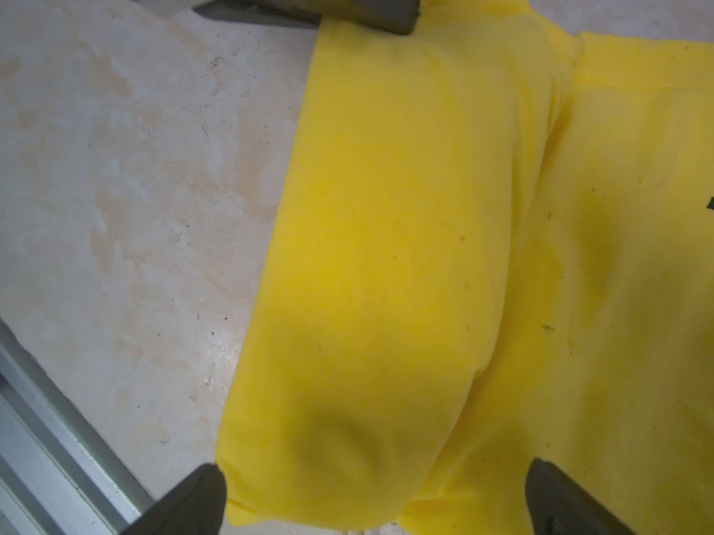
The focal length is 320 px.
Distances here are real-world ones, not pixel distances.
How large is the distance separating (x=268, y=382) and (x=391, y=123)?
0.10 metres

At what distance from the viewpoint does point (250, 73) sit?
0.21 metres

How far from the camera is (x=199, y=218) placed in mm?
206

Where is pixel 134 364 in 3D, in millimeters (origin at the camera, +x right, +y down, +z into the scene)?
(-134, 55, 200)

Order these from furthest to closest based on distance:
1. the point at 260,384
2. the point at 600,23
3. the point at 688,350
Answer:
the point at 600,23, the point at 688,350, the point at 260,384

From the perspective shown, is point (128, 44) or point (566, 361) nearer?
point (566, 361)

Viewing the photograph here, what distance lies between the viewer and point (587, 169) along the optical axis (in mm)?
168

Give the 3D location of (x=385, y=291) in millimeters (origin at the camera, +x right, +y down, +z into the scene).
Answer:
(11, 9, 121)

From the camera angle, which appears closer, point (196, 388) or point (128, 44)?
point (196, 388)

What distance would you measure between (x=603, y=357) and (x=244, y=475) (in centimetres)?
17.7

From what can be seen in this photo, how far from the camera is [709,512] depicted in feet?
0.45

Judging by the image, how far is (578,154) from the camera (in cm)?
17.0

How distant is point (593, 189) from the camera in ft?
0.55

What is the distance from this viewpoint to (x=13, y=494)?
0.20 m

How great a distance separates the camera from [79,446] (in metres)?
0.20

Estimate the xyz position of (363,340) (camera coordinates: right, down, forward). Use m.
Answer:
(0.003, 0.027, 0.122)

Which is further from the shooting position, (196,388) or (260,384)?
(196,388)

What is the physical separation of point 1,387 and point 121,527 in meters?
0.11

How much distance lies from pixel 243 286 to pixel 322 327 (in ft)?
0.31

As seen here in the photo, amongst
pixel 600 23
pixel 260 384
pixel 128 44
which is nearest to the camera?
pixel 260 384

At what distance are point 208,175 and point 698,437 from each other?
0.985 feet

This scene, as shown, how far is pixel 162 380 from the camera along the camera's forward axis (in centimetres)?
19.6

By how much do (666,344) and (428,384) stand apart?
5.36 inches
